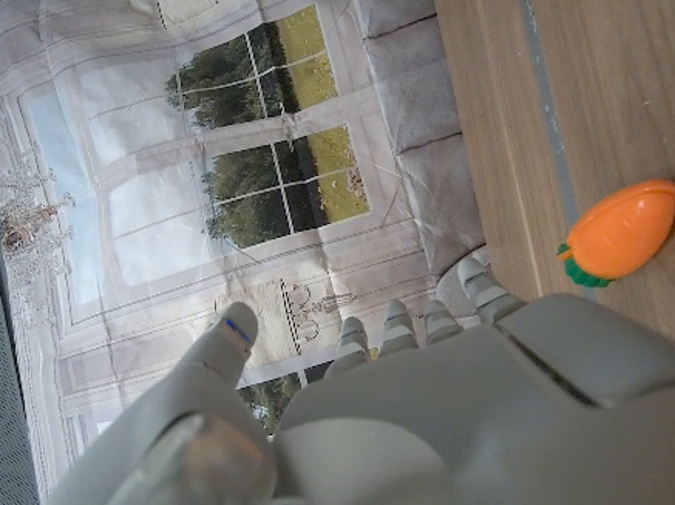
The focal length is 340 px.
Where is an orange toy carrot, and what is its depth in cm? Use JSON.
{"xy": [617, 240], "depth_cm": 18.3}
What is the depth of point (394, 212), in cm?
53.0
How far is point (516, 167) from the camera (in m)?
0.362
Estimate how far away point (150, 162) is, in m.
0.540
